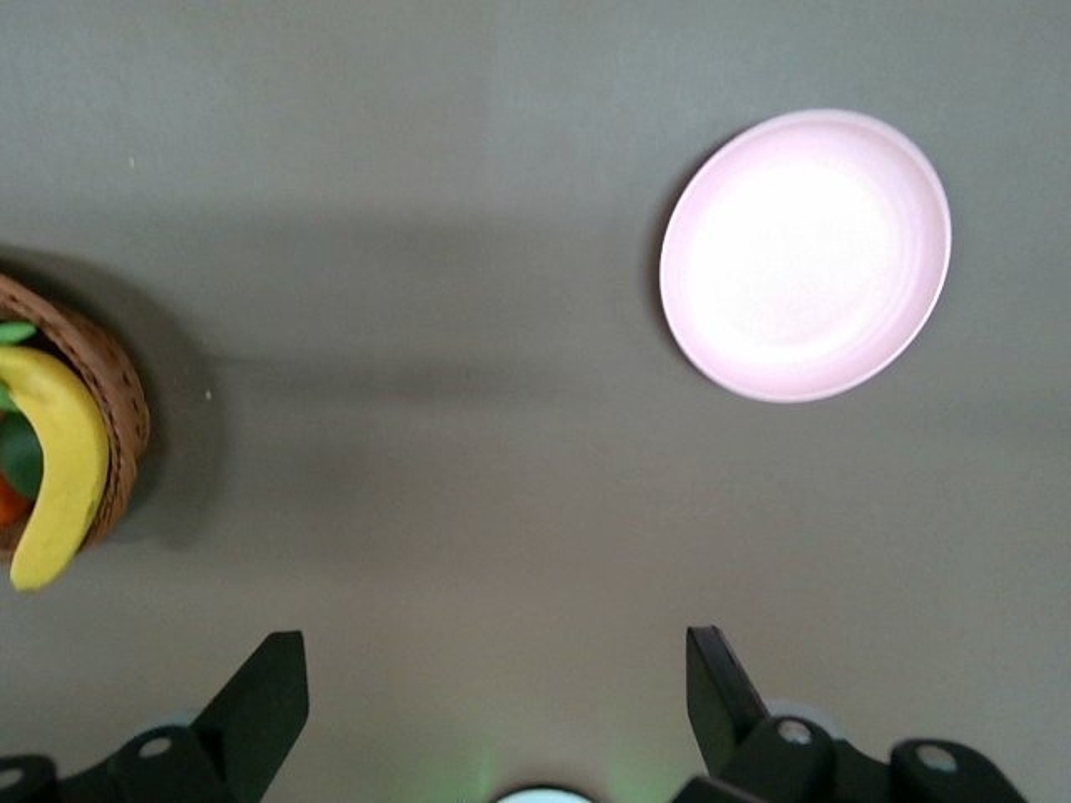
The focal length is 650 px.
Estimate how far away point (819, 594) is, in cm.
56.4
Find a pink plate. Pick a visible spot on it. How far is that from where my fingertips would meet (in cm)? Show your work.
Where the fingertips would meet: pixel (497, 639), depth ~ 16.4 cm
Pink plate: pixel (807, 255), depth ~ 46.0 cm
Ahead = object depth - fingertip depth = 46.0 - 16.4 = 29.6 cm
Right of the fingertips ~ 20.2 cm
Down from the fingertips ~ -16.6 cm
Distance = sqrt(ahead**2 + right**2 + down**2) = sqrt(29.6**2 + 20.2**2 + (-16.6)**2) = 39.5 cm
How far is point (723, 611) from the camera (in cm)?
57.4
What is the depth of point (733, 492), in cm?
53.3
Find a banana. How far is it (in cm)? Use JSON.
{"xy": [59, 470], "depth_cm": 44.0}
